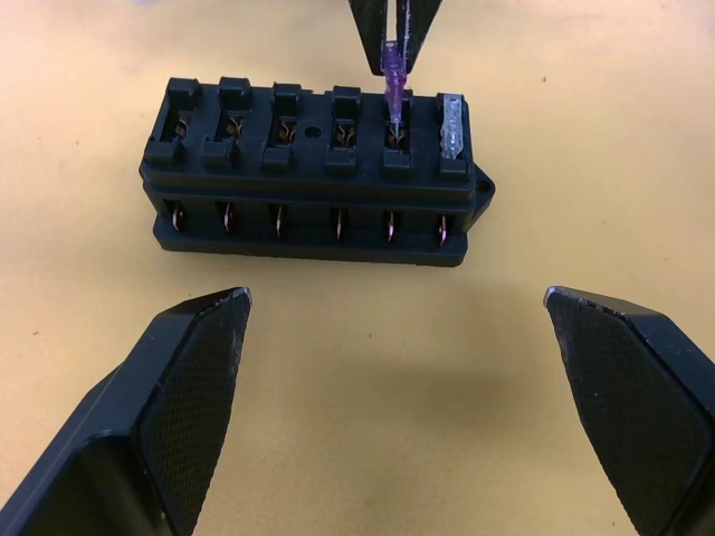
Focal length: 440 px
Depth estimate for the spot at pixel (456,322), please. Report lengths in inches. 4.8
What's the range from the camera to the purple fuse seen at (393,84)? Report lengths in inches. 4.3
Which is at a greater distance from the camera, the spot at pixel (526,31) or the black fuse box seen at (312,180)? spot at pixel (526,31)
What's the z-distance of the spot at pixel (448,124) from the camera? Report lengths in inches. 4.6
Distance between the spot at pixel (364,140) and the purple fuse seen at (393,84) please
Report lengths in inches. 0.7
